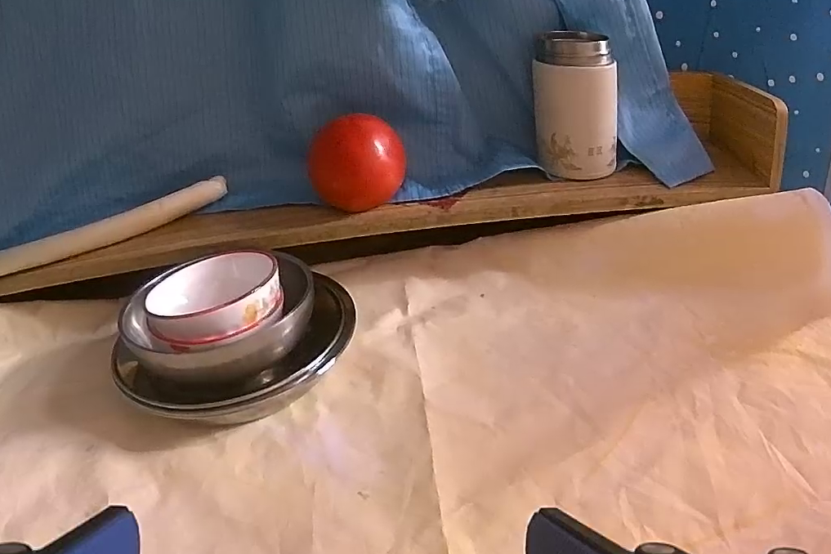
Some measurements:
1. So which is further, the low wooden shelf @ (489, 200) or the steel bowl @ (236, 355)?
The low wooden shelf
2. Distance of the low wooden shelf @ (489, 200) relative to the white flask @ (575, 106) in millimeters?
95 mm
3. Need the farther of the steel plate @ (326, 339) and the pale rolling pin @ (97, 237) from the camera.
The pale rolling pin
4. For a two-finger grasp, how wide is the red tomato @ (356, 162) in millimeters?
68 mm
